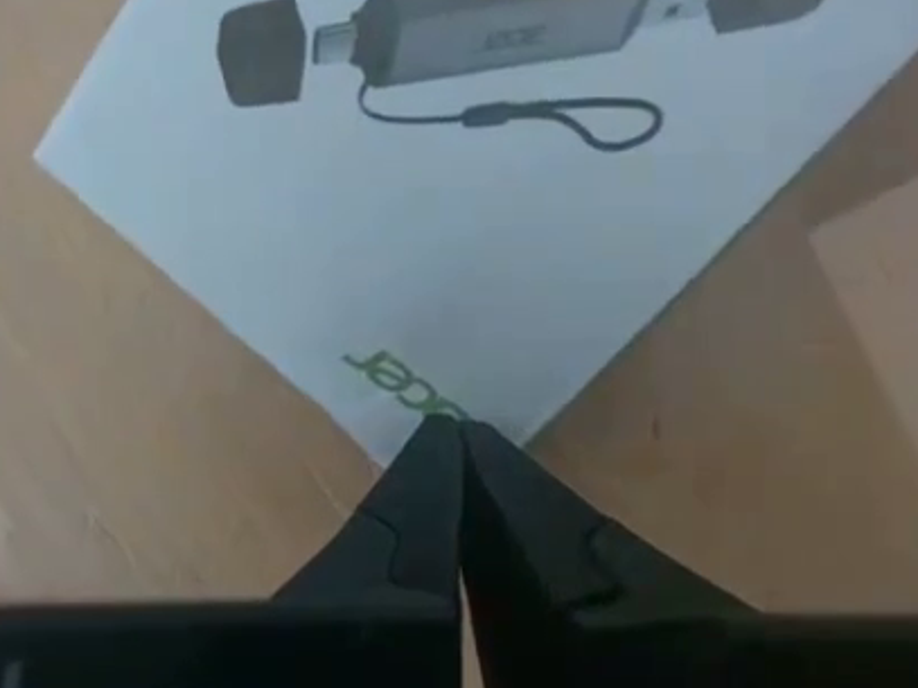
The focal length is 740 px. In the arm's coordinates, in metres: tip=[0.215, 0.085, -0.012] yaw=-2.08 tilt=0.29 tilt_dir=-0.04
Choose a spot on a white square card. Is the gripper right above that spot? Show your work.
White square card: pixel (517, 183)
Spot straight below the gripper: (472, 460)
Offset right in the picture: about 0.005 m
Offset up in the picture: about 0.040 m
Picture right, in the arm's axes = (cos(yaw), sin(yaw)) = (cos(-2.08), sin(-2.08)) = (-0.487, -0.873)
Picture up, in the arm's axes = (-sin(yaw), cos(yaw)) = (0.873, -0.487)
Move = offset right * picture right + offset up * picture up = 0.005 * (-0.487, -0.873) + 0.040 * (0.873, -0.487) = (0.032, -0.024) m
Target = tip + move = (0.215, 0.085) + (0.032, -0.024) = (0.247, 0.061) m
Length of the move = sqrt(0.032^2 + (-0.024)^2) = 0.040 m
Lined up (within 0.02 m)? 0.040 >= 0.02, so no
